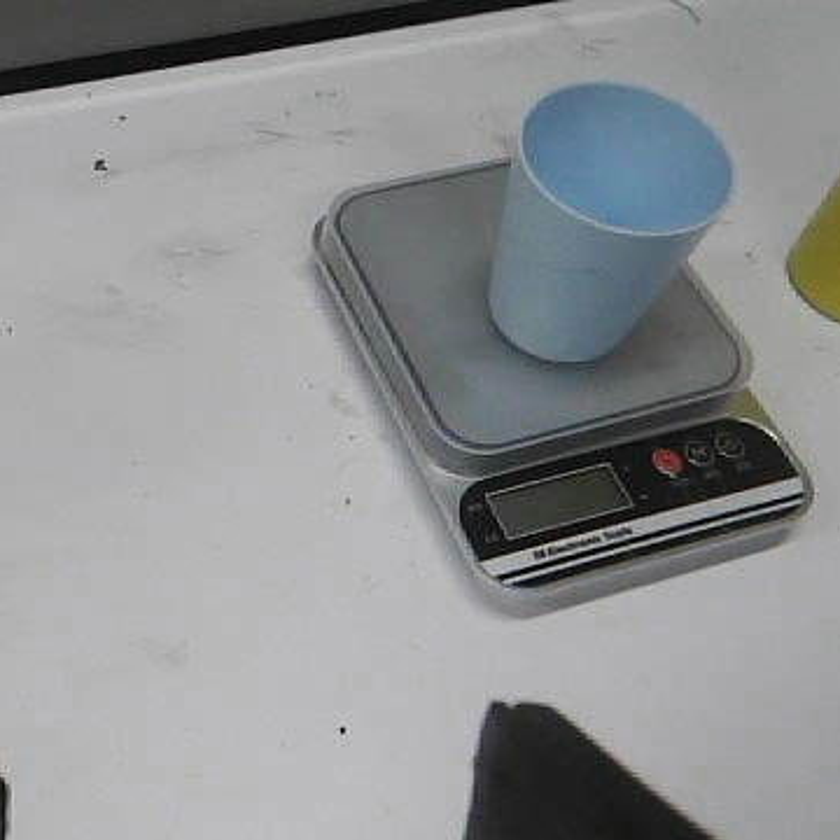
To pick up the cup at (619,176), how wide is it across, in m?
Around 0.070 m across.
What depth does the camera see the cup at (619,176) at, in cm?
Roughly 43.6 cm.
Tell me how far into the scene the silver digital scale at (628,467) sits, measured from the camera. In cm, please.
Estimated at 44.7 cm.
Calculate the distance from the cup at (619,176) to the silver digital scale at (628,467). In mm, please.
Straight line: 111 mm.
